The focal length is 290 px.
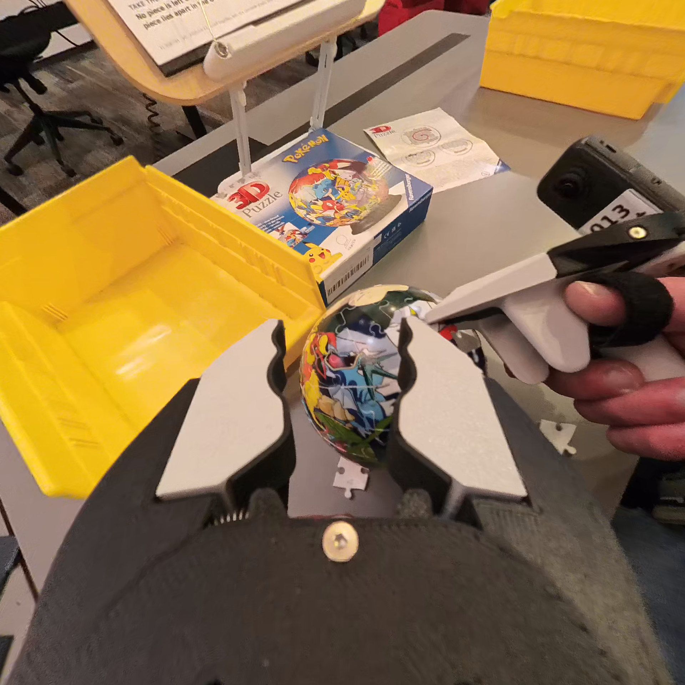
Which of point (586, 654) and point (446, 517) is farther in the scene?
point (446, 517)

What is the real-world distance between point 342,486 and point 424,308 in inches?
6.45

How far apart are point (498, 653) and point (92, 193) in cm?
45.1

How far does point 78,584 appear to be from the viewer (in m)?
0.047

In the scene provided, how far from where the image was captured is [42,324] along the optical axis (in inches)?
12.71

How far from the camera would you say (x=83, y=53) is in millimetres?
2942

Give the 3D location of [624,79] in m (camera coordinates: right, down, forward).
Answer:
(0.415, -0.387, 0.423)

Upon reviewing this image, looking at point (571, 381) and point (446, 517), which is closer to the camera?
point (446, 517)

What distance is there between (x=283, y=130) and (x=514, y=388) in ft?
1.881

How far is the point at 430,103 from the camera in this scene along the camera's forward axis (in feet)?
1.729

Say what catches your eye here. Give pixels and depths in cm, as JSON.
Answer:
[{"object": "black office chair", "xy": [33, 85], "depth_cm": 168.8}, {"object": "wooden stand", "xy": [187, 87], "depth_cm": 25.9}, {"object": "grey counter", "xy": [500, 222], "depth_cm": 37.0}]

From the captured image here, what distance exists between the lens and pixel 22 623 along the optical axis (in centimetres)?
22.2

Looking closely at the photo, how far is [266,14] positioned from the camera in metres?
0.279

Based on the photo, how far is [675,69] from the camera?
38.8 centimetres

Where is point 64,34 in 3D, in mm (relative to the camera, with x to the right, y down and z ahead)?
(-2705, -2997, 2796)

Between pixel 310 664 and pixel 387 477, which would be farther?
pixel 387 477

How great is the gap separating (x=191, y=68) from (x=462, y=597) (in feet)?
1.278

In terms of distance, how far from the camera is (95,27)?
22.8cm
